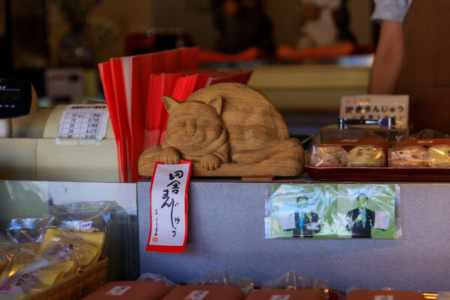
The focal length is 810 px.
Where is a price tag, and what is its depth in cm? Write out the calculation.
Pixel: (169, 207)
Edges: (165, 251), (172, 164)
Apparent size = √((172 - 165)² + (251 - 164)²) = 87 px
Actual size ≈ 16.3 cm
Depth = focal length × actual size / apparent size = 810 × 16.3 / 87 = 151.8 cm
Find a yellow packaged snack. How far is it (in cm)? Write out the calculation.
Pixel: (75, 244)
Edges: (43, 239), (101, 249)
Apparent size = √((101 - 43)² + (249 - 239)²) = 59 px
Actual size ≈ 11.1 cm
Depth = focal length × actual size / apparent size = 810 × 11.1 / 59 = 152.4 cm
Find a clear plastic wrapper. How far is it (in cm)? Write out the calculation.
Pixel: (333, 211)
Edges: (265, 211), (394, 211)
Apparent size = 394 - 265 = 129 px
Actual size ≈ 23.2 cm
Depth = focal length × actual size / apparent size = 810 × 23.2 / 129 = 145.7 cm
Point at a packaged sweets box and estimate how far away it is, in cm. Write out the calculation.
Pixel: (349, 153)
Edges: (306, 156), (388, 151)
Apparent size = √((388 - 306)² + (156 - 151)²) = 82 px
Actual size ≈ 15.0 cm
Depth = focal length × actual size / apparent size = 810 × 15.0 / 82 = 148.2 cm
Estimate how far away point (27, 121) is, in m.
1.805
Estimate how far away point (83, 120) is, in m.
1.745
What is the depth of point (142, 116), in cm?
173.0
